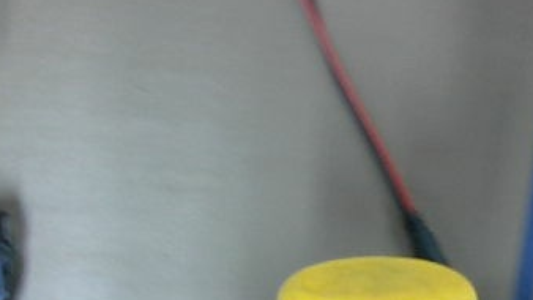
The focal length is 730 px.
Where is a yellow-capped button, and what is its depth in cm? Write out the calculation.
Pixel: (365, 297)
Edge pixels: (278, 296), (477, 296)
Size in the image = 477 - 278 = 199 px
True size ~ 3.9 cm
Depth = focal length * true size / size in the image = 730 * 3.9 / 199 = 14.3 cm
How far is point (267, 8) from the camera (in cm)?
28.5
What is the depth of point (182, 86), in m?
0.29
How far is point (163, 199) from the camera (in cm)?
29.4
